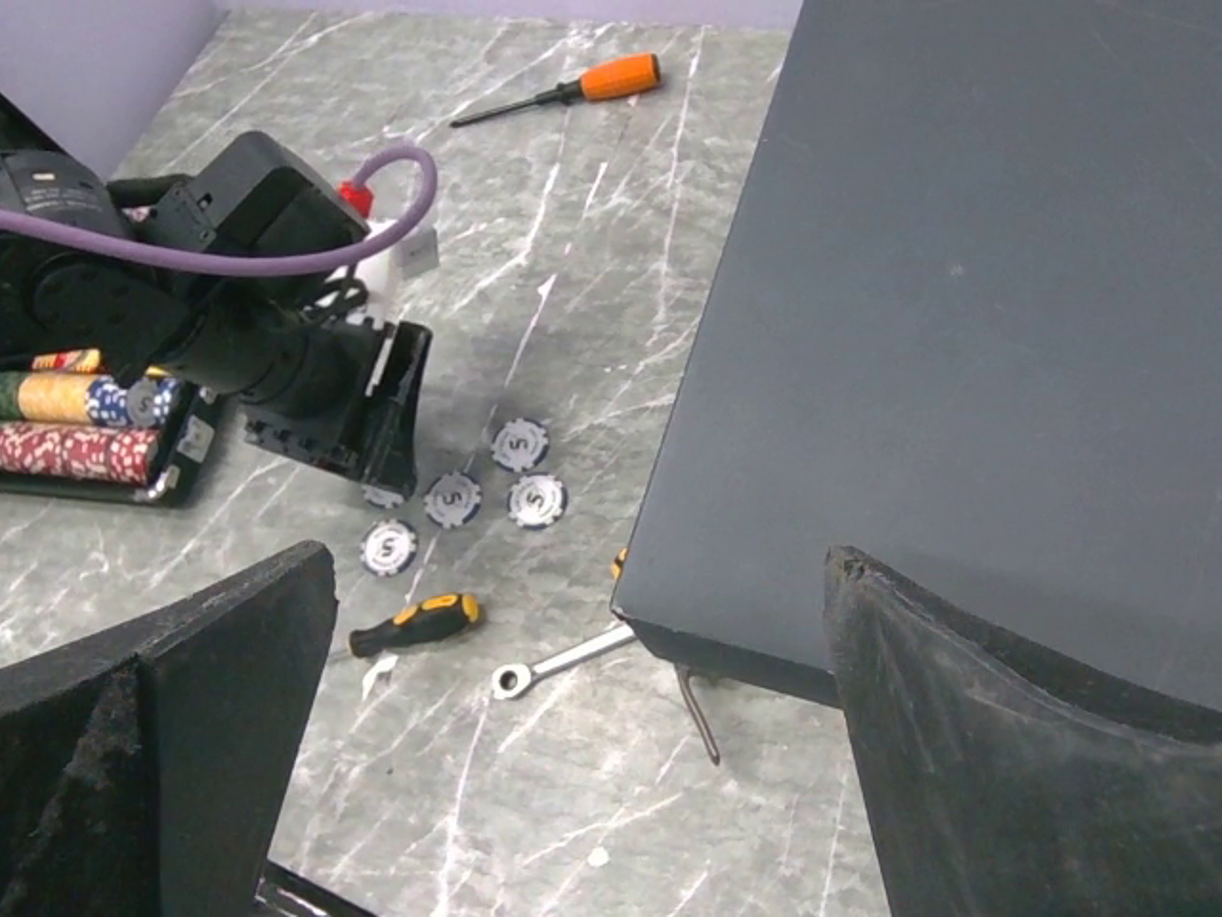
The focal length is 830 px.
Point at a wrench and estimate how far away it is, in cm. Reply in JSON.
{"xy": [514, 679], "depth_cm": 49.8}
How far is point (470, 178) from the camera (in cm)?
69.0
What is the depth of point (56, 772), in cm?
7.5
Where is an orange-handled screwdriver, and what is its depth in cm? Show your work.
Location: (632, 75)
Opposite edges: (457, 119), (659, 68)
Apparent size = √((659 − 457)² + (119 − 68)²) = 208 px
Real size ≈ 18.2 cm
Distance from the camera = focal length × real size ÷ apparent size = 830 × 18.2 ÷ 208 = 72.6 cm
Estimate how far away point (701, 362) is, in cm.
19.7
